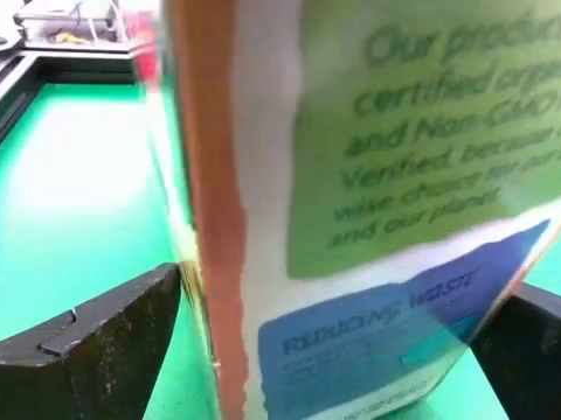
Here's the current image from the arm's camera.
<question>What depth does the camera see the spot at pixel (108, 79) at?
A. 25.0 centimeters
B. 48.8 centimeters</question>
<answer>A. 25.0 centimeters</answer>
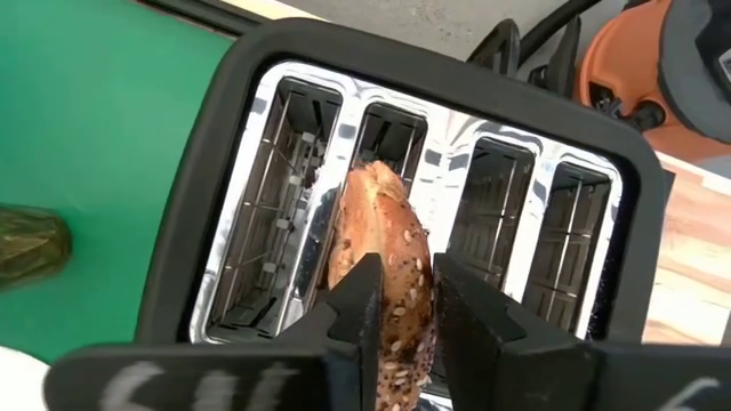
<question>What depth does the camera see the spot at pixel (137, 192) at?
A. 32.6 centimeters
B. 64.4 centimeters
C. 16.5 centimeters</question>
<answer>A. 32.6 centimeters</answer>
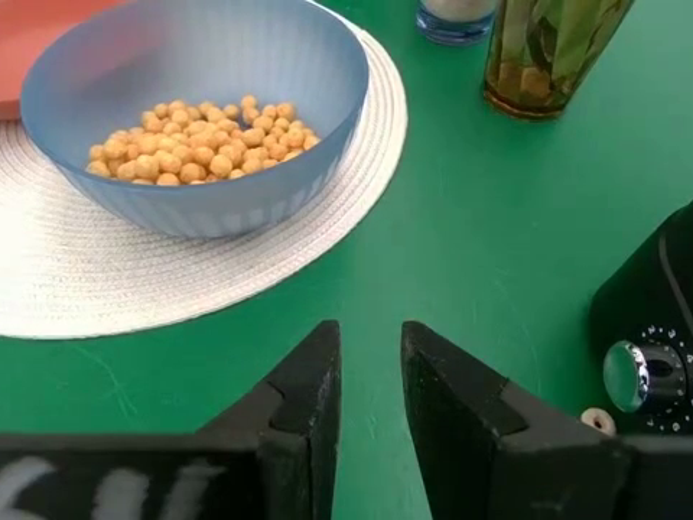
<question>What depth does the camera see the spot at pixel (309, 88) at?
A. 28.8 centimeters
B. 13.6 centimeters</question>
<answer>A. 28.8 centimeters</answer>
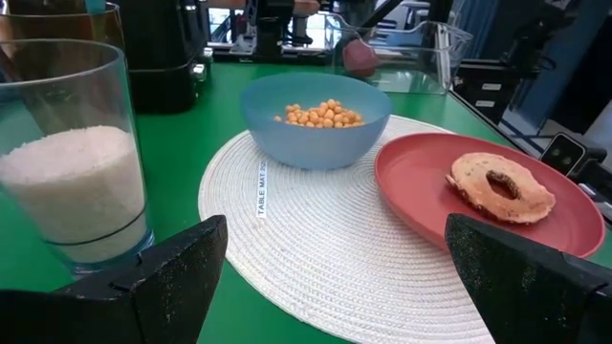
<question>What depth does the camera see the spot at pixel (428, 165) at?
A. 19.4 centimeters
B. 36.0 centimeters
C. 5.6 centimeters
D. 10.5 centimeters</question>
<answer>B. 36.0 centimeters</answer>
